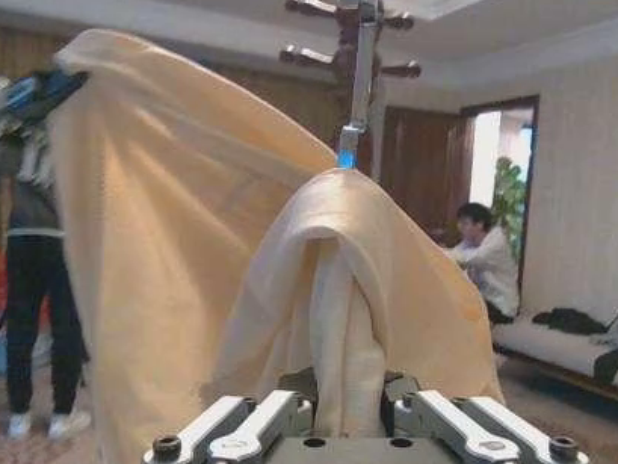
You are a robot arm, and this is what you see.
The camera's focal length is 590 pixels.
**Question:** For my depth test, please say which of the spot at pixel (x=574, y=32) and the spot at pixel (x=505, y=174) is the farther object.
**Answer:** The spot at pixel (x=505, y=174)

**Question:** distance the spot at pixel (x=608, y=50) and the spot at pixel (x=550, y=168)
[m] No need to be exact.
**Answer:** 0.9 m

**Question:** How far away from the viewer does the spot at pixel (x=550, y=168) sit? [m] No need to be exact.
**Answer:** 4.5 m

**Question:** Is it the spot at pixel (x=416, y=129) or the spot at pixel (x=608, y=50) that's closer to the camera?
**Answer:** The spot at pixel (x=608, y=50)

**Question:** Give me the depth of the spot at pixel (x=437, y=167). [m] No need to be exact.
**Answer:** 5.3 m

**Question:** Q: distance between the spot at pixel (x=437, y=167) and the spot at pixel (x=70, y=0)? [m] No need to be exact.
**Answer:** 3.2 m

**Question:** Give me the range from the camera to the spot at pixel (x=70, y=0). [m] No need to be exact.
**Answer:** 4.0 m

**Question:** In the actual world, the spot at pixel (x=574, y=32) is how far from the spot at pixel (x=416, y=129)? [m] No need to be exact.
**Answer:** 1.5 m

